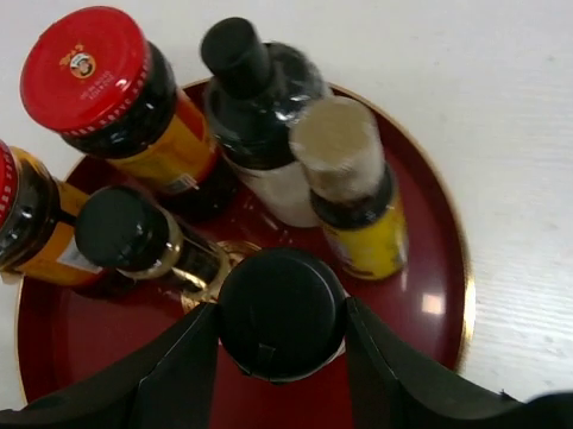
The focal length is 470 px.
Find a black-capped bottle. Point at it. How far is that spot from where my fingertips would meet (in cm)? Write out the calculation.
Where the fingertips would meet: pixel (281, 312), depth ≈ 14.9 cm
Black-capped bottle: pixel (279, 307), depth ≈ 14.3 cm
Ahead = object depth − fingertip depth = 14.3 − 14.9 = -0.6 cm
Right of the fingertips ≈ 0.0 cm
Down from the fingertips ≈ -0.2 cm
Straight-line distance = √(ahead² + right² + down²) = √((-0.6)² + 0.0² + (-0.2)²) = 0.6 cm
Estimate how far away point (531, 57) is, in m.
0.306
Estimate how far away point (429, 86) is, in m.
0.319
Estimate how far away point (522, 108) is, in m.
0.299
